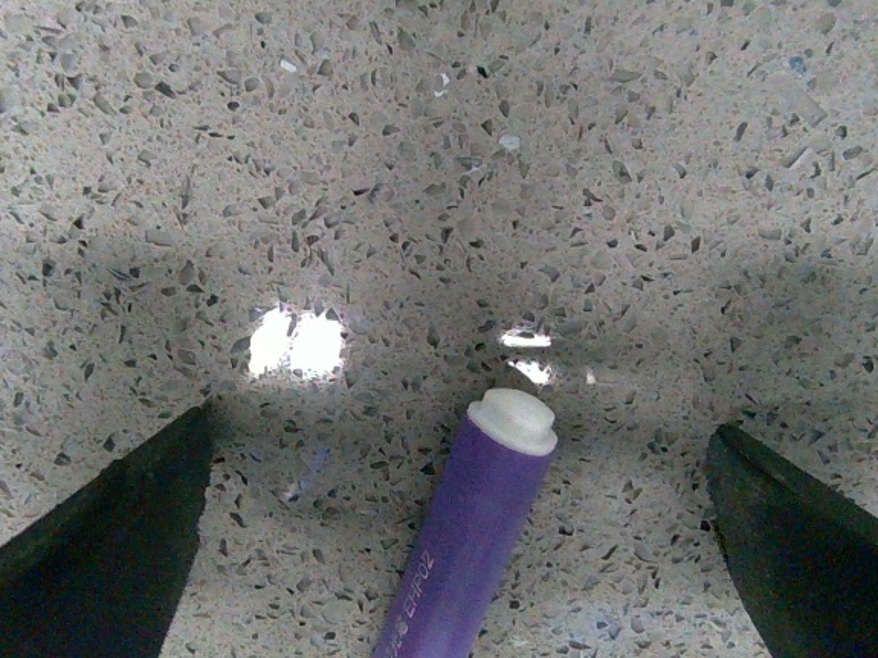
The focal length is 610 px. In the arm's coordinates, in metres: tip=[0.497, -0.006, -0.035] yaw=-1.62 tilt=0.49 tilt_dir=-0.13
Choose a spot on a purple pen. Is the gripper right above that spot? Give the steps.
Purple pen: pixel (504, 443)
Where the gripper would land: (454, 428)
Error right in the image ≈ 0.006 m
Error up in the image ≈ 0.000 m
Image right, in the arm's axes = (cos(yaw), sin(yaw)) = (cos(-1.62), sin(-1.62)) = (-0.049, -0.999)
Image up, in the arm's axes = (-sin(yaw), cos(yaw)) = (0.999, -0.049)
Move = error right × image right + error up × image up = 0.006 × (-0.049, -0.999) + 0.000 × (0.999, -0.049) = (0.000, -0.006) m
New position = tip + move = (0.497, -0.006) + (0.000, -0.006) = (0.497, -0.012) m
Length of the move = √(0.000² + (-0.006)²) = 0.006 m
Lined up (within 0.02 m)? 0.006 < 0.02, so yes
